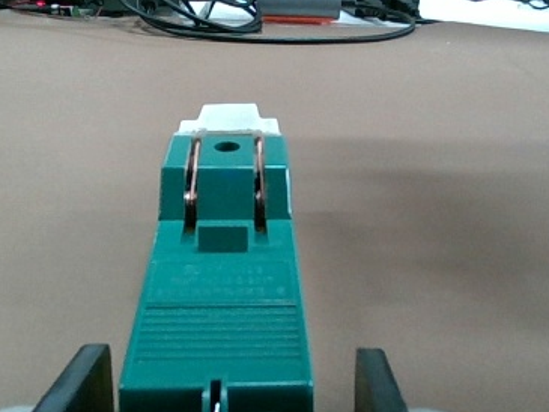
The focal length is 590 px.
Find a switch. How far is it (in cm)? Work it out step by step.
Location: (221, 293)
Edges: (141, 294), (302, 291)
Size in the image = √((302 - 141)² + (294 - 291)²) = 161 px
Real size ≈ 4.3 cm
Depth = focal length · real size / size in the image = 590 · 4.3 / 161 = 15.8 cm
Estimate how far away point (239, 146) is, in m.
0.201
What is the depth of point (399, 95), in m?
0.413
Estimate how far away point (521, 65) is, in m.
0.497
